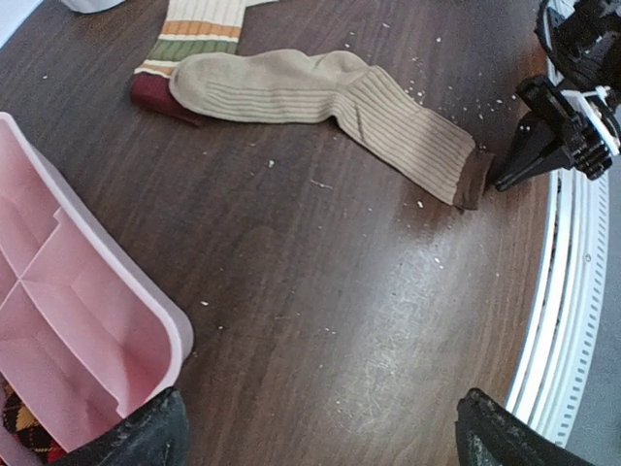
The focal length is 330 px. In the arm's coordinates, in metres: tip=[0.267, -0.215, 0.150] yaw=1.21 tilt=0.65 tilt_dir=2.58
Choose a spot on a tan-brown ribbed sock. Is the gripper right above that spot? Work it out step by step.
Tan-brown ribbed sock: at (281, 86)
Where the gripper would land: (292, 354)
Gap right in the picture ≈ -0.016 m
Gap up in the picture ≈ 0.223 m
Picture right, in the arm's axes = (cos(yaw), sin(yaw)) = (cos(1.21), sin(1.21)) = (0.353, 0.936)
Picture up, in the arm's axes = (-sin(yaw), cos(yaw)) = (-0.936, 0.353)
Move = gap right × picture right + gap up × picture up = -0.016 × (0.353, 0.936) + 0.223 × (-0.936, 0.353) = (-0.214, 0.064) m
Goal = tip + move = (0.267, -0.215) + (-0.214, 0.064) = (0.053, -0.151) m
Distance to move = √((-0.214)² + 0.064²) = 0.223 m
Lined up (within 0.02 m)? 0.223 ≥ 0.02, so no
